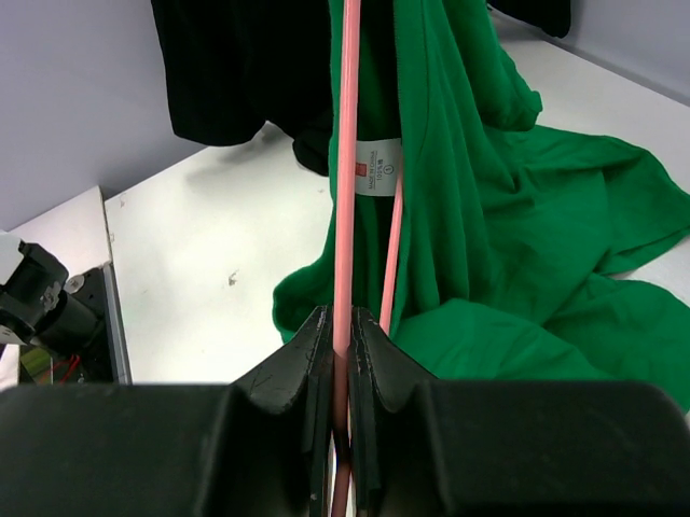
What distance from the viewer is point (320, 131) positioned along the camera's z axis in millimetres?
572

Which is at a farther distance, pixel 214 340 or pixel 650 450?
pixel 214 340

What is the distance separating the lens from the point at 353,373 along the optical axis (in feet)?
0.316

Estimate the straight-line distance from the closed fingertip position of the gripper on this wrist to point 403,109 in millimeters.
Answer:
82

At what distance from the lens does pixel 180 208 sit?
0.607 m

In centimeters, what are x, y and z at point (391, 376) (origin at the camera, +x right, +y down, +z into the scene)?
(1.0, 2.3, 8.2)

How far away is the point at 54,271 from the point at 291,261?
242 millimetres

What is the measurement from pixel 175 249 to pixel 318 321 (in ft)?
1.596

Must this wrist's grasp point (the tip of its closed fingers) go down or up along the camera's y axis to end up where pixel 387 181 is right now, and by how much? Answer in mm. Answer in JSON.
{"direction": "up", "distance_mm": 52}

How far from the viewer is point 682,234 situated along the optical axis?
0.394m

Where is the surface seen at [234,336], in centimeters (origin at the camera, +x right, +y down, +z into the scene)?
(-11.4, 8.5, 45.3)

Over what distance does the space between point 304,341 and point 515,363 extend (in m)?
0.247

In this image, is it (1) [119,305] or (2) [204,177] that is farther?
(2) [204,177]

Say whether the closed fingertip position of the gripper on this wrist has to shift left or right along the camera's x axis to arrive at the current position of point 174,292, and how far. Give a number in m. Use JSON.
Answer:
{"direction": "left", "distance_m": 0.202}

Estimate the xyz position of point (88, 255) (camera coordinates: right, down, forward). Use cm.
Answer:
(-35.1, -0.1, 58.6)

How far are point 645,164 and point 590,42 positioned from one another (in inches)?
10.83

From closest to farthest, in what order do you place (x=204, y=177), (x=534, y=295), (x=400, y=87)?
(x=400, y=87)
(x=534, y=295)
(x=204, y=177)

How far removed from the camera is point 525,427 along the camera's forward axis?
31 mm

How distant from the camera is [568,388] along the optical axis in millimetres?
33

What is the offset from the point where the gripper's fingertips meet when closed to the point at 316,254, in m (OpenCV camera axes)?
(-0.029, -0.023, 0.344)

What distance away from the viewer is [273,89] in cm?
54.8

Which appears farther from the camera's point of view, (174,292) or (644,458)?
(174,292)

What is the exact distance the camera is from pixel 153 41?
58.2cm

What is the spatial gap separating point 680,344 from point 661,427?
1.233ft

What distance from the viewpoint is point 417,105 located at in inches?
6.57

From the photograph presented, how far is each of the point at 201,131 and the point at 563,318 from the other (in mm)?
497

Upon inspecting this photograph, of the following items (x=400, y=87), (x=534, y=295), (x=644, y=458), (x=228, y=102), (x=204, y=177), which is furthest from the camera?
(x=204, y=177)
